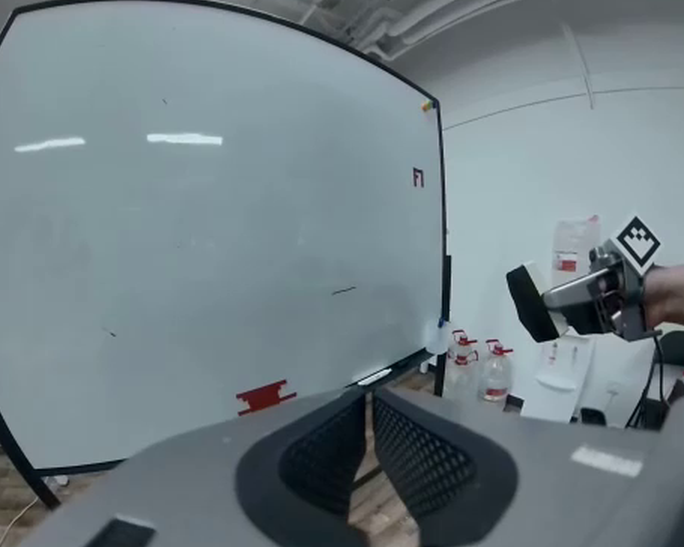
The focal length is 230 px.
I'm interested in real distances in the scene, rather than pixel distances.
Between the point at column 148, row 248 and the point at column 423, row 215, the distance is 27 inches.
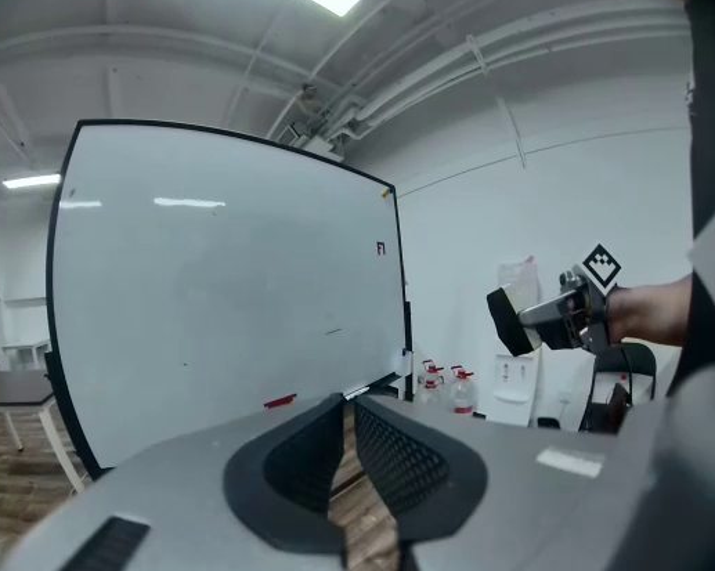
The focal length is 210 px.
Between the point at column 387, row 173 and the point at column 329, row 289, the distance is 80 inches.
